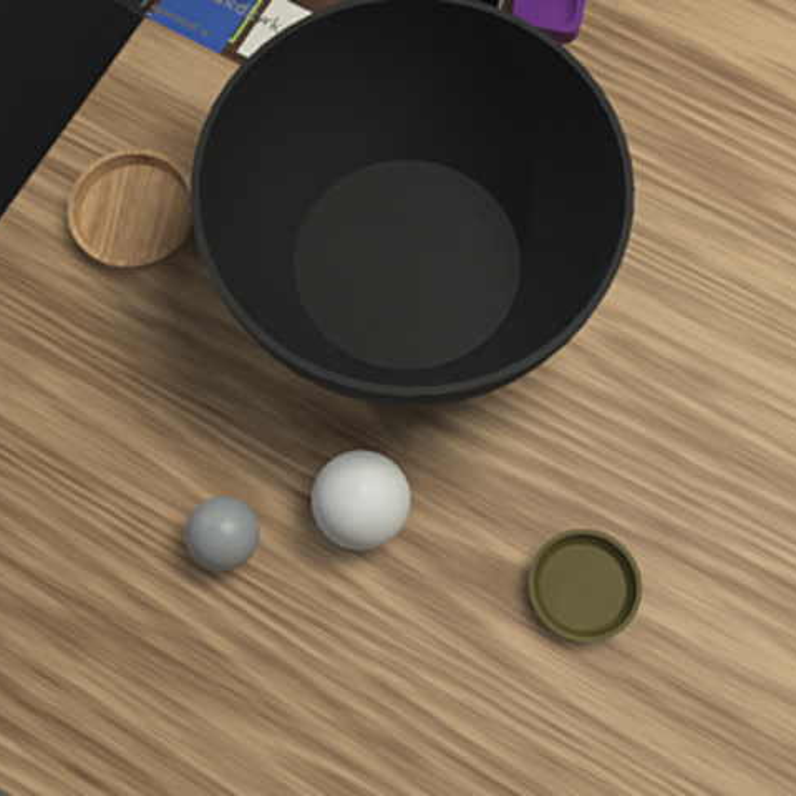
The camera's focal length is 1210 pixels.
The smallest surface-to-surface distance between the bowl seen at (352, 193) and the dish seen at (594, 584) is 9.7 cm.
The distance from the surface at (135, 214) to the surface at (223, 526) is 22.4 cm.
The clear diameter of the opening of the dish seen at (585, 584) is 5.9 cm.
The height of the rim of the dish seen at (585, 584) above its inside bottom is 0.9 cm.
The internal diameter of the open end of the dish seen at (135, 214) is 7.4 cm.
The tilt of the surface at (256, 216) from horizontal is 59 degrees.
